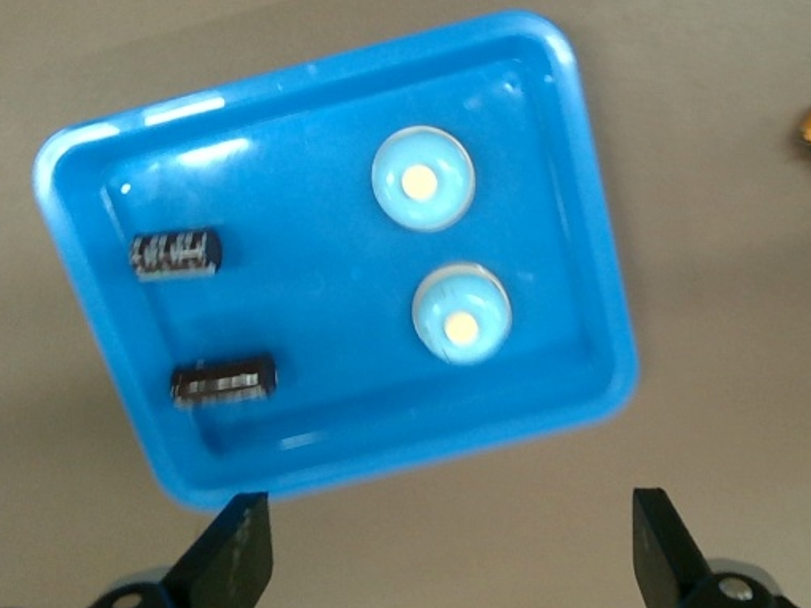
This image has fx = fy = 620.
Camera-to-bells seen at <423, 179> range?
36.0 cm.
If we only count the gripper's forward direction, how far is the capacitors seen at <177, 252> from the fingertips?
22.8 cm.
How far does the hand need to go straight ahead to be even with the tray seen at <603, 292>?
23.2 cm.
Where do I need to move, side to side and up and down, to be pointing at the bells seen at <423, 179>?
2.7 cm left, 9.4 cm up.
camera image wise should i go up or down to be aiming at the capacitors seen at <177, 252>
Up.
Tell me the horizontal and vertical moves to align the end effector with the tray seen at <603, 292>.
8.4 cm right, 2.4 cm up.
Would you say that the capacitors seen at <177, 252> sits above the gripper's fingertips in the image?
Yes.
